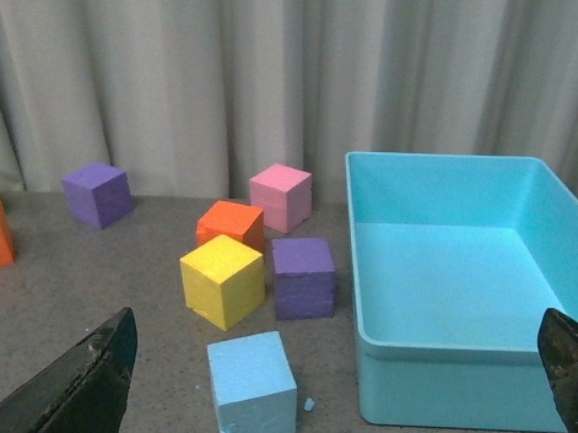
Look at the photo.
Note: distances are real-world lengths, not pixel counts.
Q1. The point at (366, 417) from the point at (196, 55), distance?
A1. Somewhere around 46.4 cm.

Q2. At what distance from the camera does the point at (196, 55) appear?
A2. Maybe 61.5 cm.

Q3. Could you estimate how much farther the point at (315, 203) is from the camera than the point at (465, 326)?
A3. by 20.3 cm

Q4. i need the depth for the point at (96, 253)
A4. It's roughly 55.6 cm from the lens.

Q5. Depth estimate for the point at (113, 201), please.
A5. Estimated at 61.1 cm.

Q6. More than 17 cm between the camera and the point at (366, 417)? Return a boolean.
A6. true

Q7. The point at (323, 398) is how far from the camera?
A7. Estimated at 40.6 cm.

